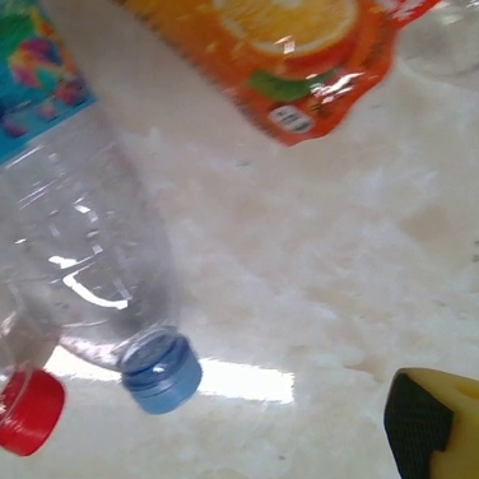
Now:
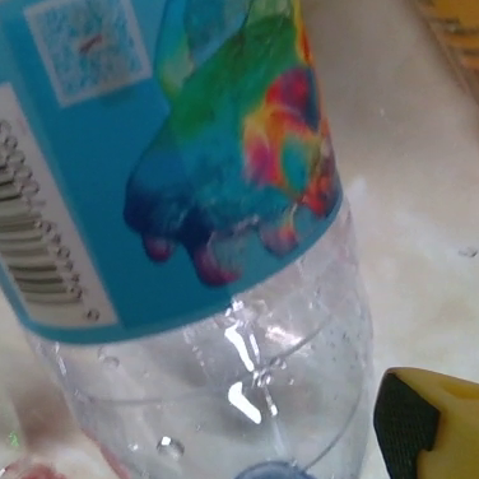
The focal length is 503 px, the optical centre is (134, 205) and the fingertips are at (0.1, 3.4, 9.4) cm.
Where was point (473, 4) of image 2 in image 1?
[138, 2]
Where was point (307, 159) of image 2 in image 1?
[54, 77]
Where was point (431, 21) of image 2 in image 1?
[136, 18]
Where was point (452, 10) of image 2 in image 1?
[135, 8]
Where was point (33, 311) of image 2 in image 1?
out of view
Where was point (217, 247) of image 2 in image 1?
[11, 117]
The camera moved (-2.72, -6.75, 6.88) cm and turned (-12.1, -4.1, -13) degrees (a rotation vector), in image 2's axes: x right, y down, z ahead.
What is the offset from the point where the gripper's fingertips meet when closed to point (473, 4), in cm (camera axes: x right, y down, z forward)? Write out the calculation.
Match in image 1: (138, 2)
Lens distortion: small
Corrected for the turn = (138, 2) rotated by (12.1, 4.1, 13) degrees = (241, -125)
Parallax in x = 241 - 473 = -232 px
Pixels from centre = 241 - 134 = 107 px
Depth = (focal length * move right - pixels from centre * move ahead) / parallax = (503 * (-2.72) - 107 * 6.88) / (-232) = (-1368.16 - 736.16) / (-232) = -2104.32 / (-232) = 9.1 cm
Right of the camera = (x - centre x) * depth / focal length = (473 - 134) * 9.1 / 503 = 6.1 cm
Down from the camera = (y - centre y) * depth / focal length = (4 - 205) * 9.1 / 503 = -3.6 cm
Offset = (right, down, depth) - fingertips = (6.1, -3.6, 9.1) - (0.1, 3.4, 9.4) = (6.0, -7.0, -0.3) cm
Between the fingers? no
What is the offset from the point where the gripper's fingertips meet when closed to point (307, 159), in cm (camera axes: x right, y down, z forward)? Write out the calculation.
Match in image 1: (54, 77)
Lens distortion: small
Corrected for the turn = (54, 77) rotated by (12.1, 4.1, 13) degrees = (131, -54)
Parallax in y = -54 - 159 = -213 px
Pixels from centre = -54 - 205 = -259 px
Depth = (focal length * move down - pixels from centre * move ahead) / parallax = (503 * (-6.75) - (-259) * 6.88) / (-213) = (-3395.25 - (-1781.92)) / (-213) = -1613.33 / (-213) = 7.6 cm
Right of the camera = (x - centre x) * depth / focal length = (307 - 134) * 7.6 / 503 = 2.6 cm
Down from the camera = (y - centre y) * depth / focal length = (159 - 205) * 7.6 / 503 = -0.7 cm
Offset = (right, down, depth) - fingertips = (2.6, -0.7, 7.6) - (0.1, 3.4, 9.4) = (2.5, -4.1, -1.8) cm
Between the fingers? no
